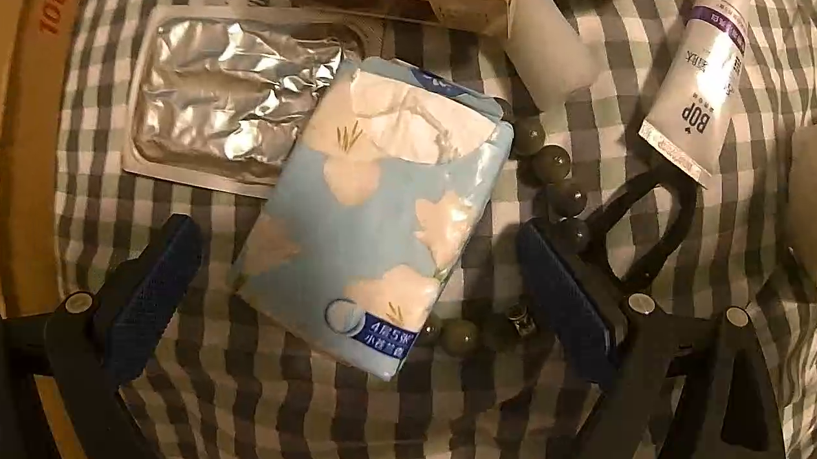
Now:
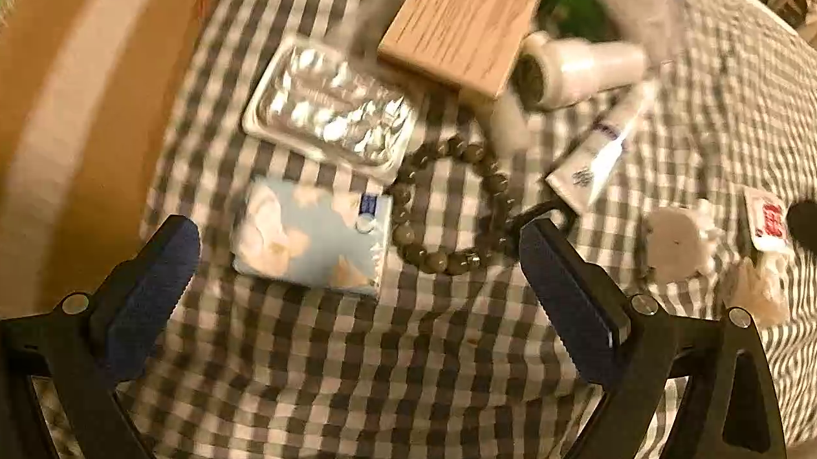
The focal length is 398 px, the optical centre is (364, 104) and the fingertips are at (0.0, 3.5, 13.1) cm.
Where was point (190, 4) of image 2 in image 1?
[16, 11]
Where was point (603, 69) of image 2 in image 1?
out of view
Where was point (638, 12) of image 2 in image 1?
out of view
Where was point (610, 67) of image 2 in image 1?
out of view
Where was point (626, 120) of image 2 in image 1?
out of view
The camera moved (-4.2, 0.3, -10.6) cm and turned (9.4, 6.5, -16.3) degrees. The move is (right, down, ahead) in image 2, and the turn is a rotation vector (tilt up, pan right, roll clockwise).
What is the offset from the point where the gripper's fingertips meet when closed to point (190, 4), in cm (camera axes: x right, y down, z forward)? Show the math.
Match in image 1: (16, 11)
Lens distortion: too large to triangulate
Depth: about 21.4 cm
Right of the camera: about -10.3 cm
Down from the camera: about -5.9 cm
From the fingertips = (right, down, depth) - fingertips = (-10.3, -5.9, 21.4) - (0.0, 3.5, 13.1) = (-10.3, -9.4, 8.3) cm
Would closing now pinch that exact spot? no
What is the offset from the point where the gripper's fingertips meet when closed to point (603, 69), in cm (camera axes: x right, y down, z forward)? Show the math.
Match in image 1: out of view, so can't triangulate
Depth: about 22.2 cm
Right of the camera: about 15.4 cm
Down from the camera: about -2.2 cm
From the fingertips = (right, down, depth) - fingertips = (15.4, -2.2, 22.2) - (0.0, 3.5, 13.1) = (15.4, -5.7, 9.1) cm
Would closing now pinch that exact spot? no
